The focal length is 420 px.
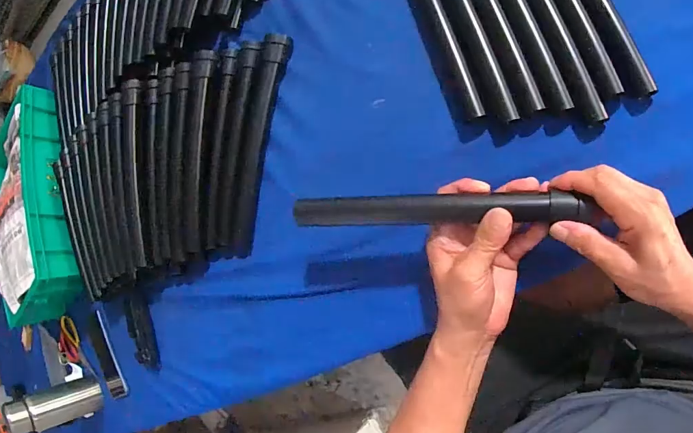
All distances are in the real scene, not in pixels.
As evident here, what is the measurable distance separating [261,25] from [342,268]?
0.320 m

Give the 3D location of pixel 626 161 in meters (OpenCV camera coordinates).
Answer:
(0.250, -0.052, 0.316)

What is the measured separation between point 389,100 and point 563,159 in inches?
7.25

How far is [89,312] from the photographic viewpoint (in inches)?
26.55

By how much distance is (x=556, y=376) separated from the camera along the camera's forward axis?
0.386 metres

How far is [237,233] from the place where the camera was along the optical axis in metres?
0.493

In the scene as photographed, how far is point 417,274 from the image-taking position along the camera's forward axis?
41.0 centimetres

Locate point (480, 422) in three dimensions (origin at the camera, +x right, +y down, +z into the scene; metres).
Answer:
(0.141, 0.236, 0.417)

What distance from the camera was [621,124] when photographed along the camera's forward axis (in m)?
0.313

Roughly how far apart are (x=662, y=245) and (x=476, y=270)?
5.61 inches

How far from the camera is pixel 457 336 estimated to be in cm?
32.5

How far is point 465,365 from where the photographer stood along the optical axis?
0.331 meters

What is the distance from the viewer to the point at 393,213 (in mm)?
347

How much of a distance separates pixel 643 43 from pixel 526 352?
35.5cm

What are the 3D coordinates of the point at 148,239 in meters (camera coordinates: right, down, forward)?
(-0.272, 0.030, 0.522)

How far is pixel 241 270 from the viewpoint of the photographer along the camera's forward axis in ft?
1.628

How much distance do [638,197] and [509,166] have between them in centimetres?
14.1
